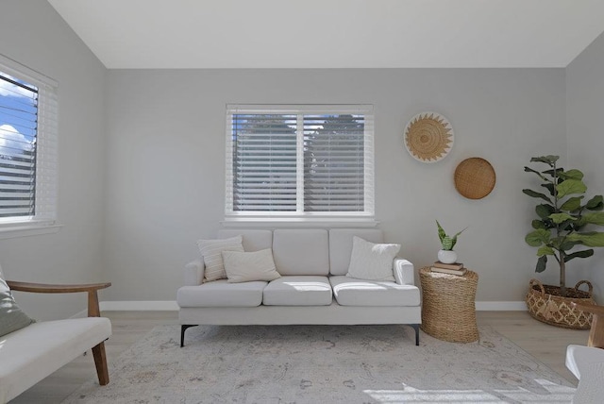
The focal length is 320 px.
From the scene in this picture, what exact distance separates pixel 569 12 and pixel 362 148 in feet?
7.36

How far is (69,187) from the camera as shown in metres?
3.13

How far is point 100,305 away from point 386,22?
168 inches

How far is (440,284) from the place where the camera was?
2.81 metres

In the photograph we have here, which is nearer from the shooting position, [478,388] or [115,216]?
[478,388]

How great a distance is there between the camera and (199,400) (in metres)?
1.95

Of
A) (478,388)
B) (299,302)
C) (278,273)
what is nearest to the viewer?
(478,388)

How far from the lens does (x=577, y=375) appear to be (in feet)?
4.79

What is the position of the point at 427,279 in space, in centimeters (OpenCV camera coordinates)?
(116, 71, 290)

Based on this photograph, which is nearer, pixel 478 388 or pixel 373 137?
pixel 478 388

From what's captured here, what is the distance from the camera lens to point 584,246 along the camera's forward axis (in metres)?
3.43

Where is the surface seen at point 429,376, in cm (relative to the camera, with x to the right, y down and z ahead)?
(90, 122, 222)

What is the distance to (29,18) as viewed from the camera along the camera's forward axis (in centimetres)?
265

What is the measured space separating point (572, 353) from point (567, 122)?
311 centimetres

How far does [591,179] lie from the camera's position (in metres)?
3.31

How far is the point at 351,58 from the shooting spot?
3488 millimetres

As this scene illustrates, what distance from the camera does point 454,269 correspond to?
112 inches

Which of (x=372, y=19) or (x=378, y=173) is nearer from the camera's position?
(x=372, y=19)

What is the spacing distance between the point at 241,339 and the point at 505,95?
384 centimetres

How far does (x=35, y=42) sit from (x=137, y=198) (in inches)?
65.5

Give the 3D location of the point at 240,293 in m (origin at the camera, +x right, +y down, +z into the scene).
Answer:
(-0.52, 0.76, 2.64)

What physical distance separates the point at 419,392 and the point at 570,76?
12.4 ft

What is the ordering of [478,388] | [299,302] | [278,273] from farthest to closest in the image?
[278,273] > [299,302] > [478,388]
